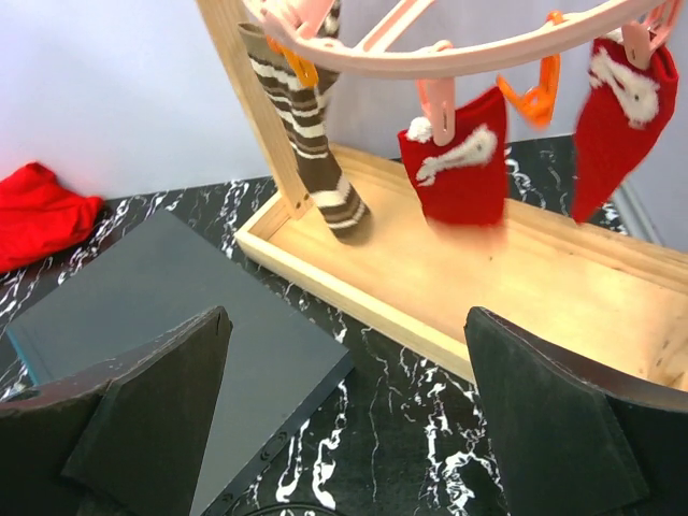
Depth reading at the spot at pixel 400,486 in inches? 16.7
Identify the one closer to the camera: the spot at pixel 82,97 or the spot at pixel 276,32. spot at pixel 276,32
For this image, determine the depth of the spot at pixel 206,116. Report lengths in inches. 26.8
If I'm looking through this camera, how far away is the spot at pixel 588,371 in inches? 3.4
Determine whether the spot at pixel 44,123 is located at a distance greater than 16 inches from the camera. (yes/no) yes
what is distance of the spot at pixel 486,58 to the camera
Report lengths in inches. 8.0
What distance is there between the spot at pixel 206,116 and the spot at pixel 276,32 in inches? 19.0
